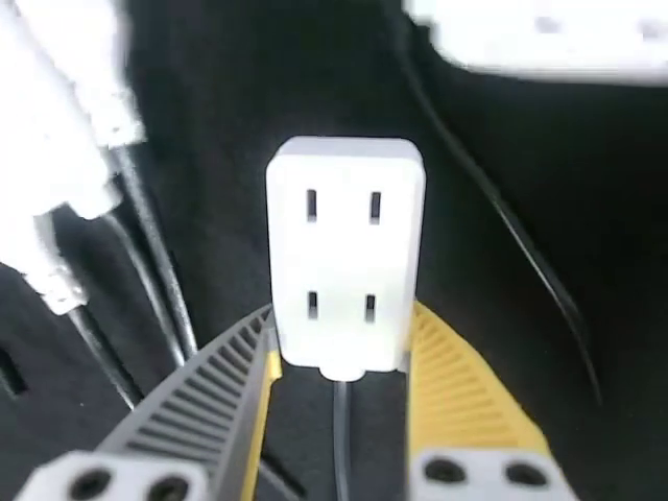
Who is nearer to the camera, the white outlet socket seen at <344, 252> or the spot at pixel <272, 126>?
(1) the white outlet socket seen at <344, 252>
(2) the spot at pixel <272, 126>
1
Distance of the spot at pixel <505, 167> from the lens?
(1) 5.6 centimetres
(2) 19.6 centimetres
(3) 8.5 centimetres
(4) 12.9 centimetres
4
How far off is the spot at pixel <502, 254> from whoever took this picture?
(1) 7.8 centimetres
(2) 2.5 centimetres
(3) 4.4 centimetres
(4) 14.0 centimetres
4
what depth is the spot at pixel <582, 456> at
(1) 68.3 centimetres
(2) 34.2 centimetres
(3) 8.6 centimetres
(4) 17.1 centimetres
4
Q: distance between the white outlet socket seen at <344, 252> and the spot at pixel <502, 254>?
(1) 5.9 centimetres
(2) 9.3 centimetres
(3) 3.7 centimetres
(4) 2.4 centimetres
1
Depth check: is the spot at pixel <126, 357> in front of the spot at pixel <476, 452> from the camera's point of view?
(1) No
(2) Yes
1
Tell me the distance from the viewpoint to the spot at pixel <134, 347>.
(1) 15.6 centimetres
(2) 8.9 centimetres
1
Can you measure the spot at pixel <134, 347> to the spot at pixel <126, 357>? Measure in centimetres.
0.5 centimetres
